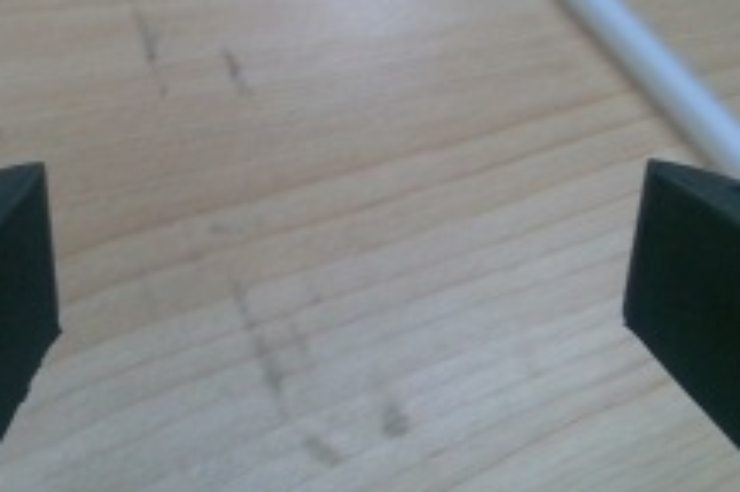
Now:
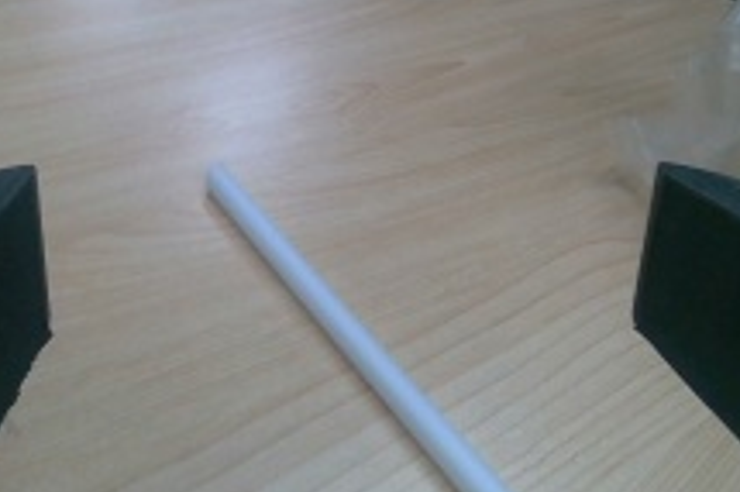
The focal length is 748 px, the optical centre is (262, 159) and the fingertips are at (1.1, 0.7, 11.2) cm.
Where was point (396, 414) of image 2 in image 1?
[696, 143]
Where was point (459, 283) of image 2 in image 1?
out of view
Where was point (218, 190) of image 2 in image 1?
out of view
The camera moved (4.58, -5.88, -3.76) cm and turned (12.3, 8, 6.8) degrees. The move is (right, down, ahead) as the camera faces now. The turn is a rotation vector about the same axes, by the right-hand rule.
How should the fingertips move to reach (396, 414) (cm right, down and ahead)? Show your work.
Same point in image 1: (696, 143)
Lens distortion: small
With the camera's turn undone = (696, 143) rotated by (-12.3, -8, -6.8) degrees = (575, 258)
Disparity in x = 575 - 396 = 179 px
Pixels from centre = 575 - 262 = 313 px
Depth = (focal length * move right - pixels from centre * move ahead) / disparity = (748 * 4.58 - 313 * (-3.76)) / 179 = (3425.84 - (-1176.88)) / 179 = 4602.72 / 179 = 25.7 cm
Right of the camera = (x - centre x) * depth / focal length = (396 - 262) * 25.7 / 748 = 4.6 cm
Down from the camera = (y - centre y) * depth / focal length = (414 - 159) * 25.7 / 748 = 8.8 cm
Offset = (right, down, depth) - fingertips = (4.6, 8.8, 25.7) - (1.1, 0.7, 11.2) = (3.5, 8.1, 14.5) cm
Is that point where the fingertips would close? no
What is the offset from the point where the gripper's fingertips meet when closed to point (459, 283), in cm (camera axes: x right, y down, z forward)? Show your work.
Same point in image 1: out of view, so can't triangulate
Depth by eye: about 31.1 cm
Right of the camera = (x - centre x) * depth / focal length = (459 - 262) * 31.1 / 748 = 8.2 cm
Down from the camera = (y - centre y) * depth / focal length = (283 - 159) * 31.1 / 748 = 5.2 cm
Offset = (right, down, depth) - fingertips = (8.2, 5.2, 31.1) - (1.1, 0.7, 11.2) = (7.1, 4.5, 19.9) cm
Is that point where the fingertips would close? no
